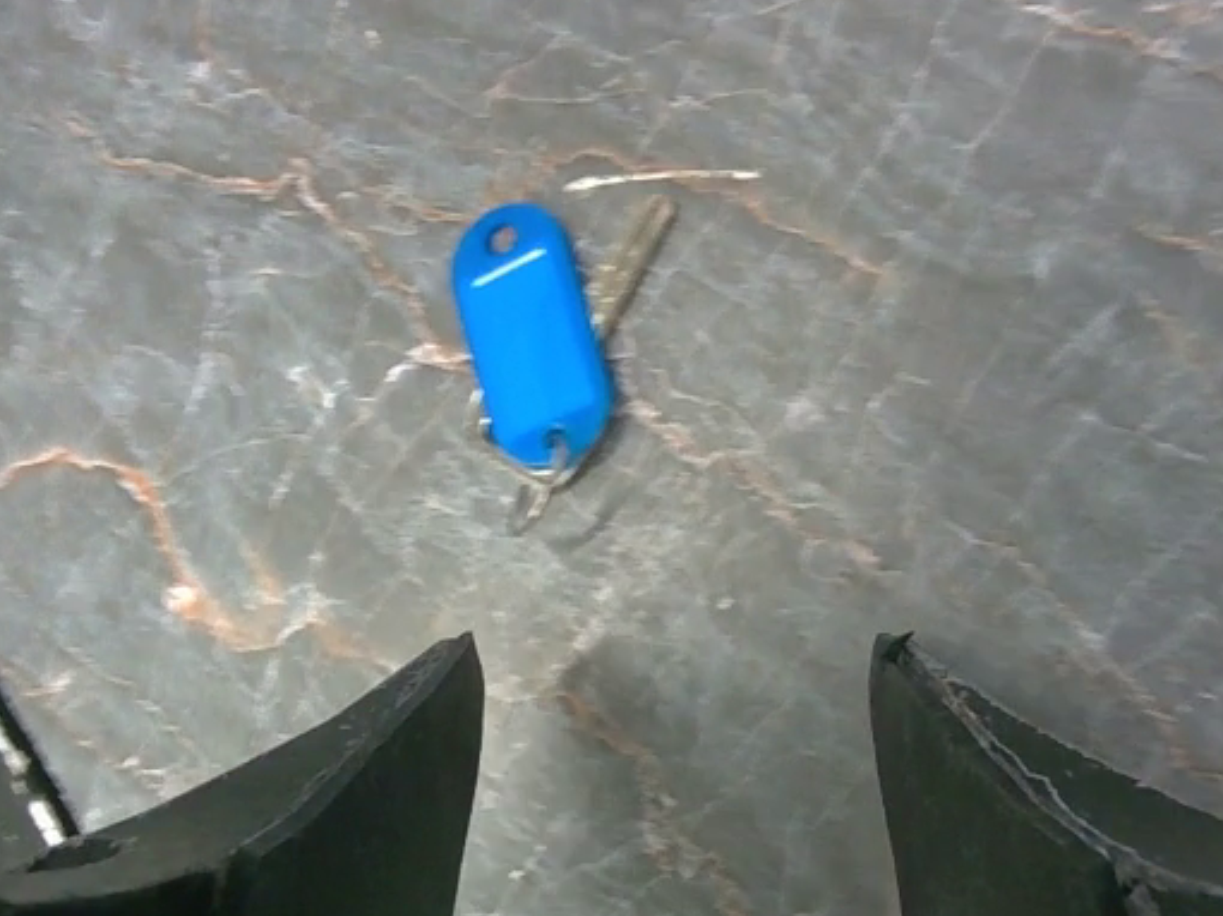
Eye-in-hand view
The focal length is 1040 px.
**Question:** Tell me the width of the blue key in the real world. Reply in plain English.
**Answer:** It's about 0.8 in across.

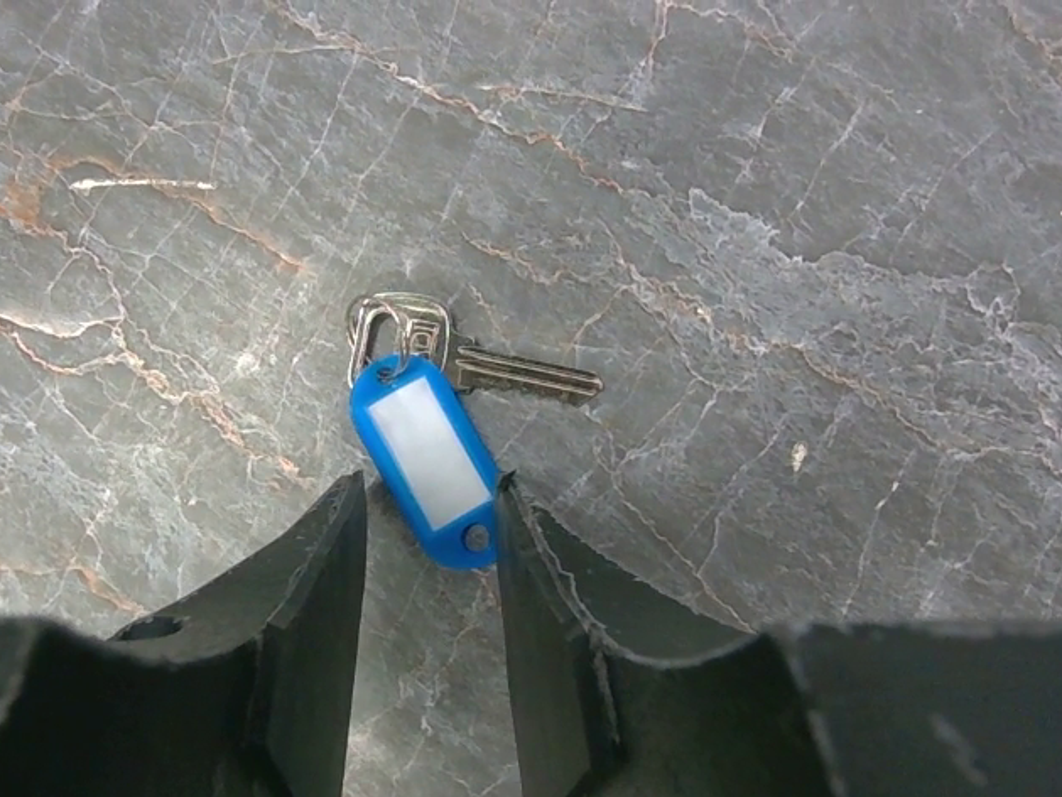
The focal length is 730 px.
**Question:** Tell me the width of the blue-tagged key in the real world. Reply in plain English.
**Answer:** It's about 0.8 in across.

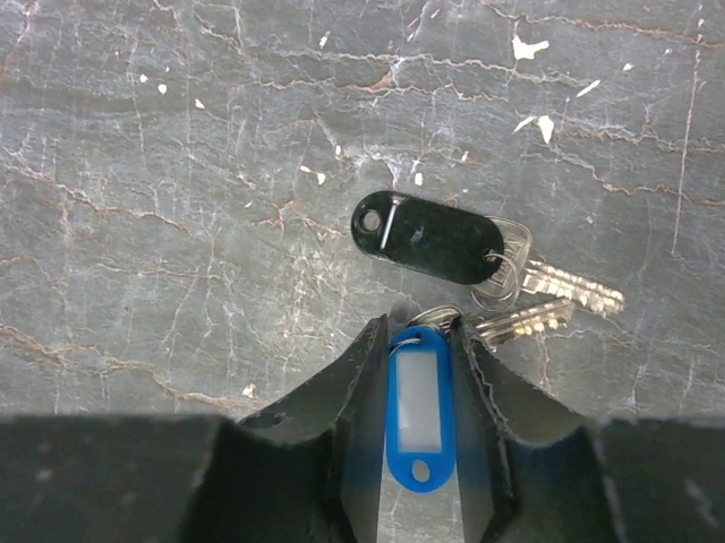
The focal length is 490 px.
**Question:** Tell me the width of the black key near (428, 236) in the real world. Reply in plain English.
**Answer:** It's about 0.8 in across.

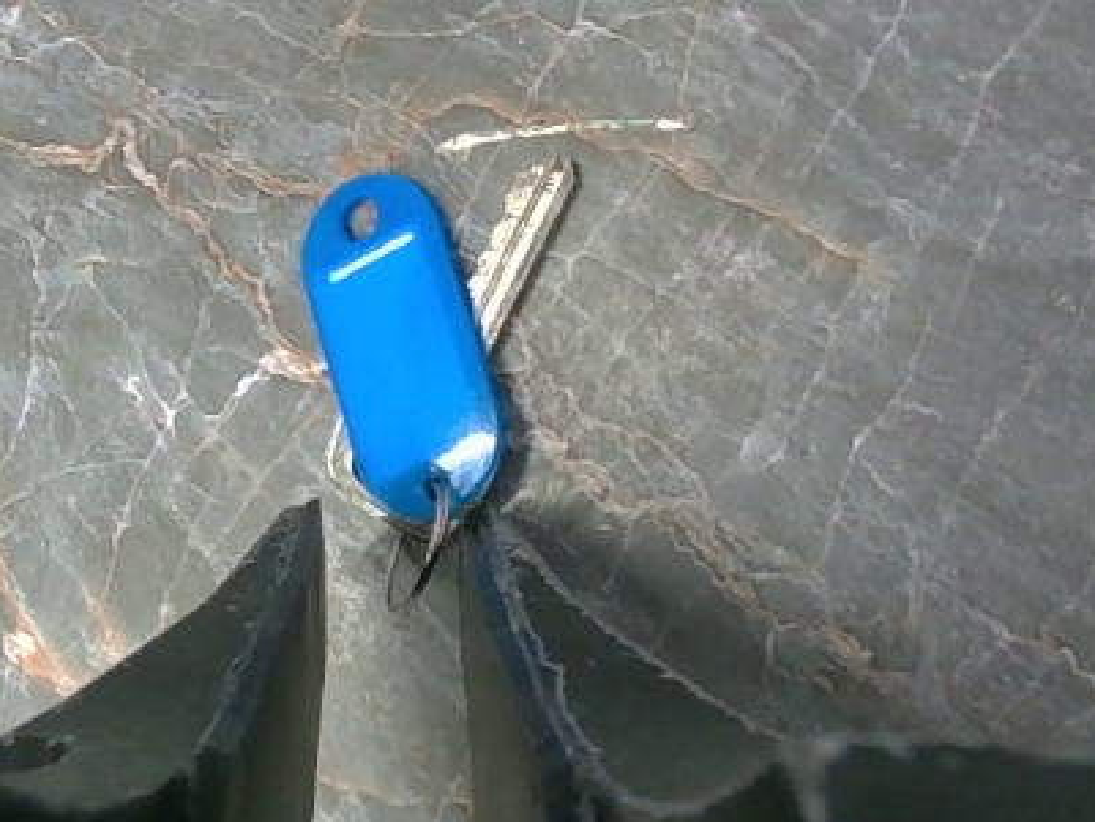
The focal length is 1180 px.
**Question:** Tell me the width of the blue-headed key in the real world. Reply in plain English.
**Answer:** It's about 0.8 in across.

